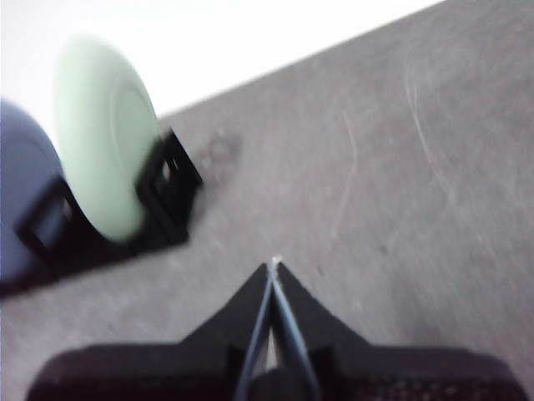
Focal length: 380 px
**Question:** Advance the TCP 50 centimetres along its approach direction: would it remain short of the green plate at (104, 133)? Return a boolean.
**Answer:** false

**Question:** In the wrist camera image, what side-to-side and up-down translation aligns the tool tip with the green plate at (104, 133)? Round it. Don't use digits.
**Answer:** fourteen centimetres to the left, one centimetre up

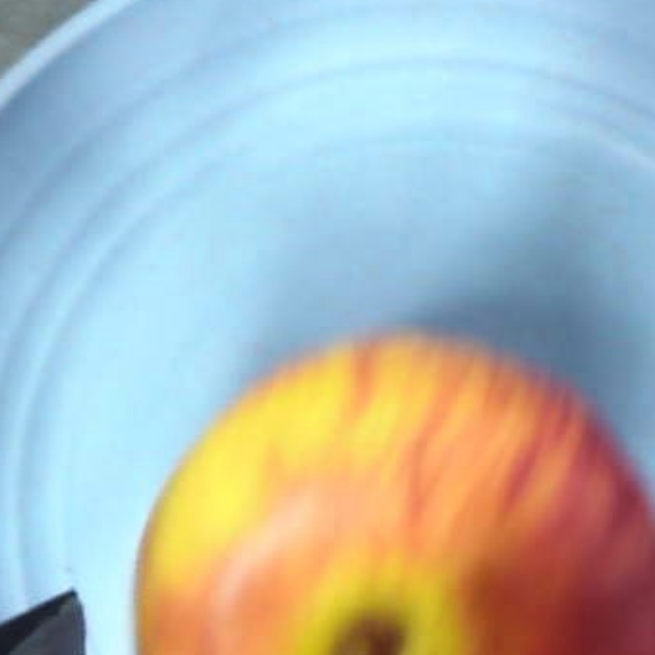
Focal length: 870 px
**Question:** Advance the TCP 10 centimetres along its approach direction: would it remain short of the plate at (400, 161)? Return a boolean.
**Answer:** false

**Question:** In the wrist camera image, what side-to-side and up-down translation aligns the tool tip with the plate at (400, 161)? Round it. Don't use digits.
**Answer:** zero centimetres to the right, six centimetres up

